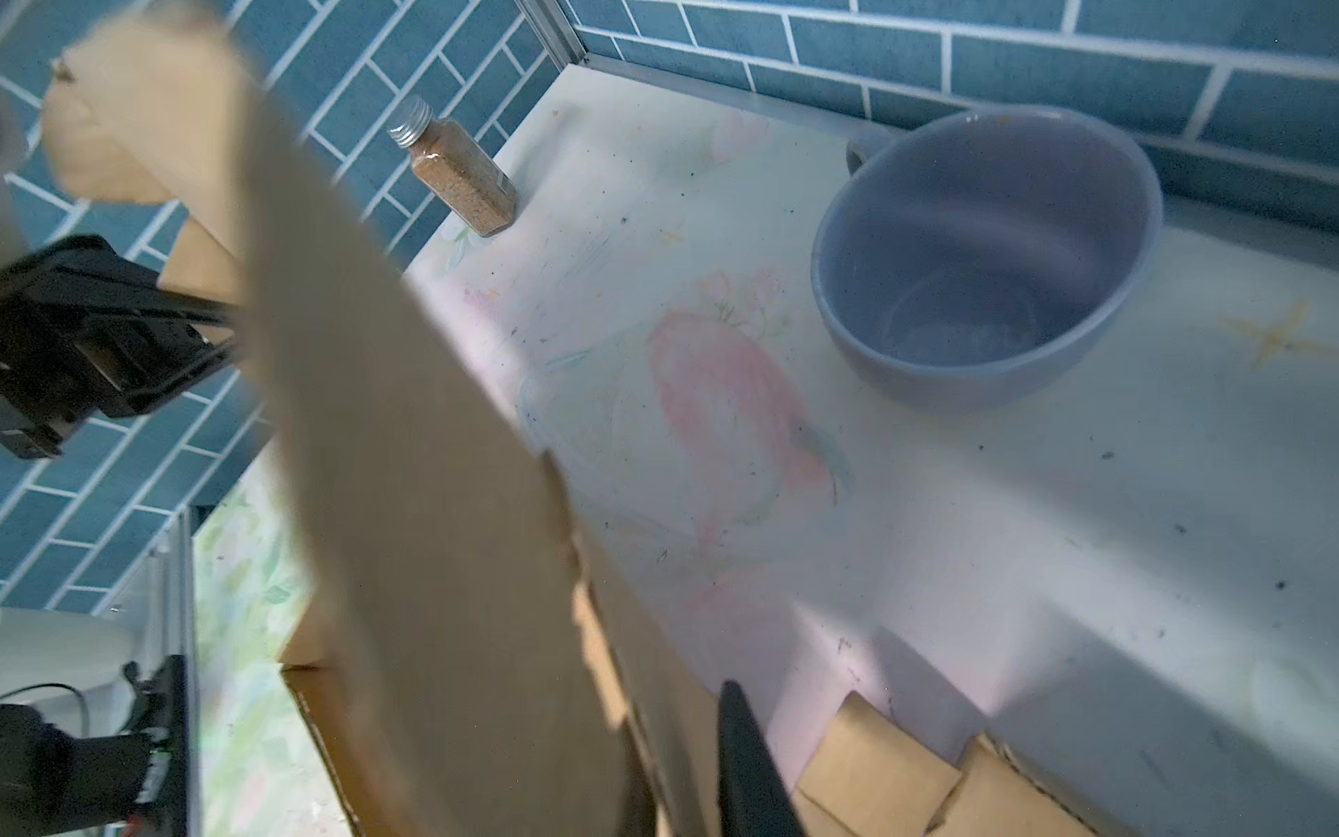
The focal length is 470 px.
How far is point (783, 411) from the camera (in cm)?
28.2
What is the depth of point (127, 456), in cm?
54.4
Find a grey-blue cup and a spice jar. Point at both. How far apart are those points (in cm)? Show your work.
Grey-blue cup: at (983, 245), depth ~ 23.7 cm
Spice jar: at (457, 169), depth ~ 43.9 cm
Gap across the image ~ 38.7 cm
Depth gap = 43.9 - 23.7 = 20.2 cm
Distance = sqrt(gap across the image**2 + depth gap**2) = sqrt(38.7**2 + 20.2**2) = 43.7 cm
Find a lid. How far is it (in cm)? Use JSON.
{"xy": [415, 120], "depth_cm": 40.9}
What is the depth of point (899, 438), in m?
0.247
